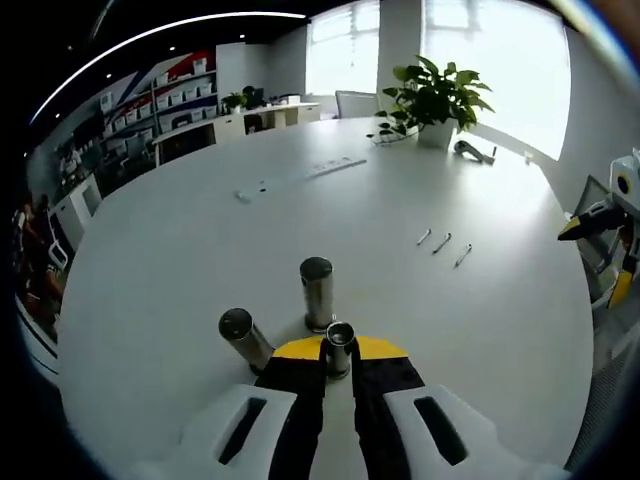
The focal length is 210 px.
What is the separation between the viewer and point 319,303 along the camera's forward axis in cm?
13.4

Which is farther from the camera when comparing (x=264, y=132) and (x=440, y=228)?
(x=264, y=132)

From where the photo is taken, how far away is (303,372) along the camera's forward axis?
0.07m

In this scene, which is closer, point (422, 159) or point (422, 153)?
point (422, 159)

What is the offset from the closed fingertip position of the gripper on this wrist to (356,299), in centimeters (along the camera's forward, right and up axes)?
(6.9, 1.6, 0.9)

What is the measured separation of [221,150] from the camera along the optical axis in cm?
59.3

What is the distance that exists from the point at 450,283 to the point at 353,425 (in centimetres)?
16.5

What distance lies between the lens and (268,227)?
262 mm

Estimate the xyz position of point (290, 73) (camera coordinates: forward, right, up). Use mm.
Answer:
(3360, -943, 3652)

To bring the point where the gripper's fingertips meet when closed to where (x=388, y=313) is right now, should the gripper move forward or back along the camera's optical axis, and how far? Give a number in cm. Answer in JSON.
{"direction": "forward", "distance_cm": 5.7}

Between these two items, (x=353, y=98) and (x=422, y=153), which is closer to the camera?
(x=422, y=153)

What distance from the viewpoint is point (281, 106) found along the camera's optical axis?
259.4 centimetres

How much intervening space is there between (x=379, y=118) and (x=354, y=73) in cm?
222.7

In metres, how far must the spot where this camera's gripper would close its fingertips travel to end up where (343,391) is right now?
0.04

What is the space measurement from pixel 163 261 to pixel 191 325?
11.8 centimetres

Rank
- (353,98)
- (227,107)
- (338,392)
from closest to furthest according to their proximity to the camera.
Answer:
(338,392), (353,98), (227,107)

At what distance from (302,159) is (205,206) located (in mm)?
254

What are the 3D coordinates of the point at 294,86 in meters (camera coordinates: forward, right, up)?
(3.487, -0.843, 3.319)

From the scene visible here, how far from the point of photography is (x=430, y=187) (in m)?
0.37

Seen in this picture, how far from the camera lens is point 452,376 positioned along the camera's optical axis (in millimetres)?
123

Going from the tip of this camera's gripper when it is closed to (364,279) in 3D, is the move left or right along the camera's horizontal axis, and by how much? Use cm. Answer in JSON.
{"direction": "right", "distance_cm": 2.5}

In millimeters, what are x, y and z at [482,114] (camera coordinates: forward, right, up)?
(1542, 1601, 1405)

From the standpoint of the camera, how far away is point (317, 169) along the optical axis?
0.41 metres

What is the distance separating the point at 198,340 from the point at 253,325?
3.82 inches

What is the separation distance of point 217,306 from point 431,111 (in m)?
0.76

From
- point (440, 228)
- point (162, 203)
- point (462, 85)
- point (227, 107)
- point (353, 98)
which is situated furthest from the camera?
point (227, 107)

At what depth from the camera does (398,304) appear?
17.9 centimetres
